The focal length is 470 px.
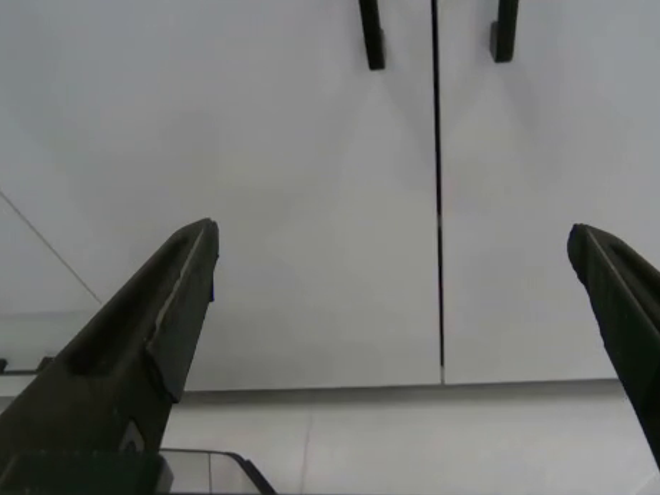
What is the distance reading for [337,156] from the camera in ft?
1.219

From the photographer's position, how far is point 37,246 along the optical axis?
19.30 inches

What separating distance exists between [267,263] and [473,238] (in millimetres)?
202

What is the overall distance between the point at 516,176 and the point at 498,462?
1.516ft

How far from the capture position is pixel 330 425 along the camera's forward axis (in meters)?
0.728

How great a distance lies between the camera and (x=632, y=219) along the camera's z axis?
1.246 feet

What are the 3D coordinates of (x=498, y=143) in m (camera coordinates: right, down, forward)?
(0.127, -0.078, 0.345)

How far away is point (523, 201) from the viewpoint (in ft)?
1.244

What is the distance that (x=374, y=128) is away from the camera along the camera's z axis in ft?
1.144

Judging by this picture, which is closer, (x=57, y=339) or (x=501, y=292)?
(x=501, y=292)

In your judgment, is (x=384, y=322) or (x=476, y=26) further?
(x=384, y=322)

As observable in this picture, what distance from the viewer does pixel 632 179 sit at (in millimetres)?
351

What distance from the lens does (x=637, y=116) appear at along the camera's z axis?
0.315 meters

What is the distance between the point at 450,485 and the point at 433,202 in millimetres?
448

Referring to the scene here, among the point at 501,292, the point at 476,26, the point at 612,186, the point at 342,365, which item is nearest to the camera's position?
the point at 476,26

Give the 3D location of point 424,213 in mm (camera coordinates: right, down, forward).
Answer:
(82, -29, 402)

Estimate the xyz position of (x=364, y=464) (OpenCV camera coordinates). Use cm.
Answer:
(5.0, 31.7, 68.0)

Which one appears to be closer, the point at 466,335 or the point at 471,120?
the point at 471,120

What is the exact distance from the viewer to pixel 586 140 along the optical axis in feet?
1.095

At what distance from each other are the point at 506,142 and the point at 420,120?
6.7cm

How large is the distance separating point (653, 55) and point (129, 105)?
0.364m

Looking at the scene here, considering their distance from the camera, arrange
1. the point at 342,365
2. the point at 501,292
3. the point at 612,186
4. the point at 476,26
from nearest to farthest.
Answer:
the point at 476,26, the point at 612,186, the point at 501,292, the point at 342,365

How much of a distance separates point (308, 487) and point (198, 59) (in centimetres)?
59.0
